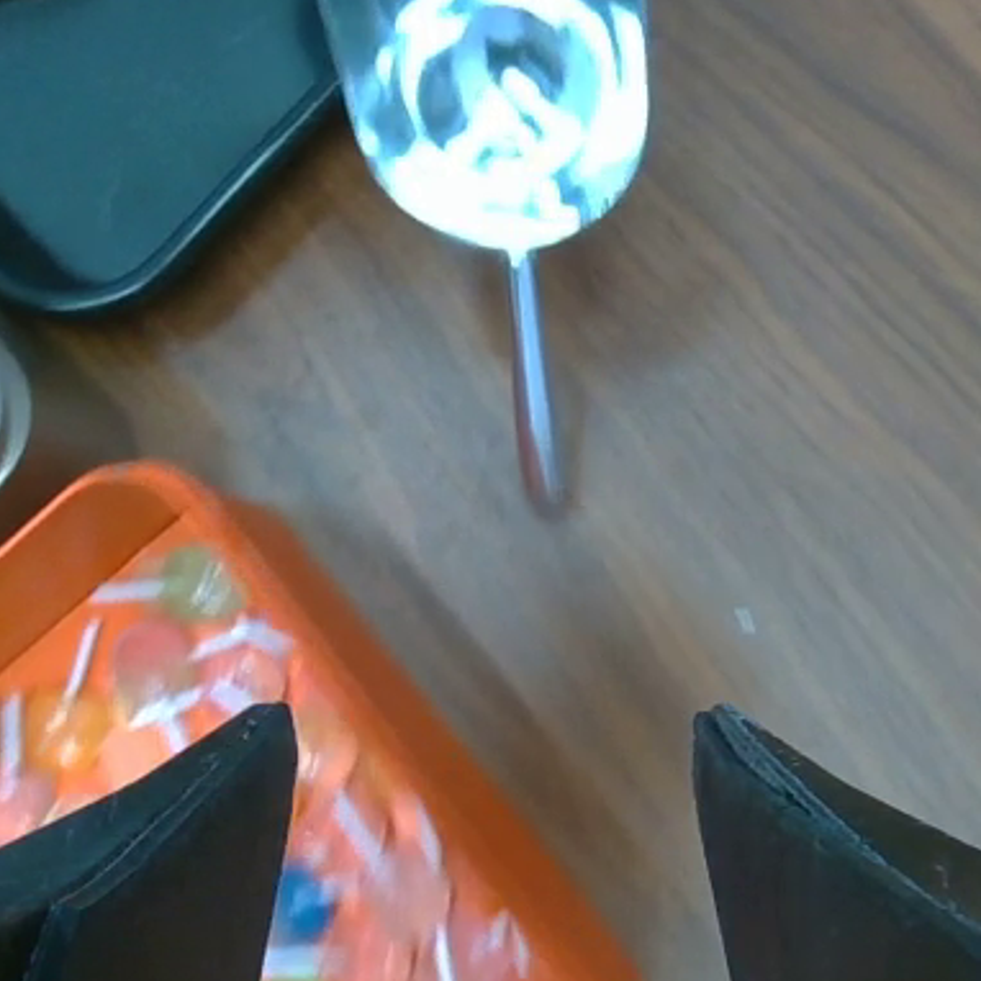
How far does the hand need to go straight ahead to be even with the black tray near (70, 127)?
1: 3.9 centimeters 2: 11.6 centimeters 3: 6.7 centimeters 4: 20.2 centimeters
4
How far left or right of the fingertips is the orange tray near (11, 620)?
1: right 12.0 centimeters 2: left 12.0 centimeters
2
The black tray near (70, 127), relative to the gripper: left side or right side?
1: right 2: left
2
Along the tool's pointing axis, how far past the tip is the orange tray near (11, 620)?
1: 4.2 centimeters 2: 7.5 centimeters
2
